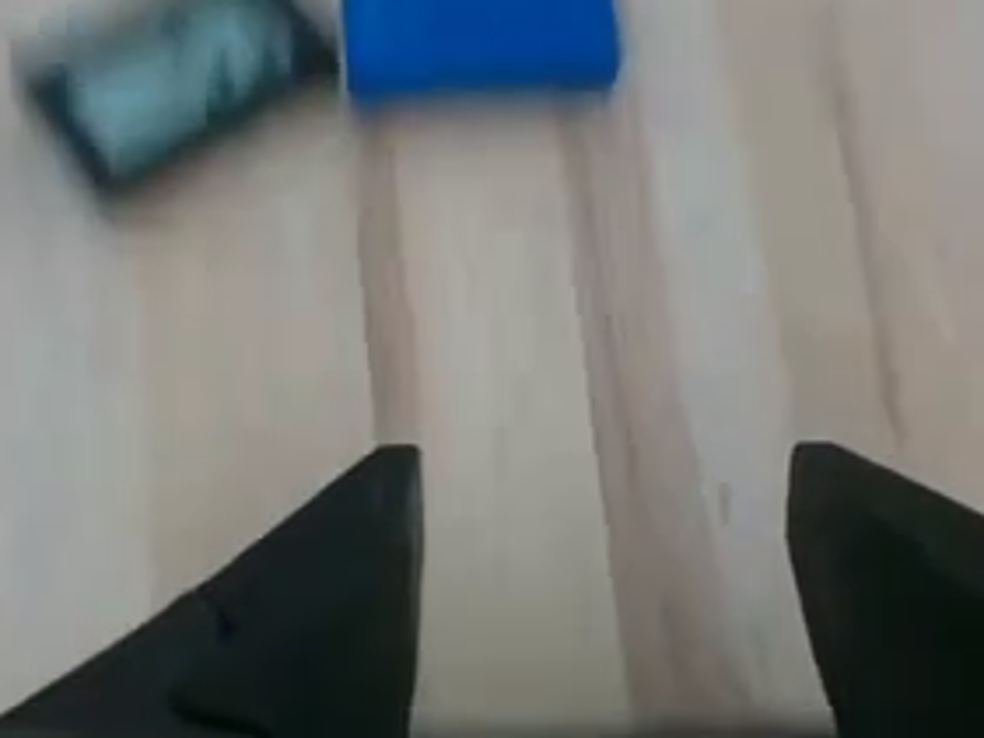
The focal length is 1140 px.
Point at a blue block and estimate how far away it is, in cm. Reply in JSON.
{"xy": [481, 15], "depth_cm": 25.4}
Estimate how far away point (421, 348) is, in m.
0.245
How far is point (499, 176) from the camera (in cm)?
25.8
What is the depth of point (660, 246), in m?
0.259
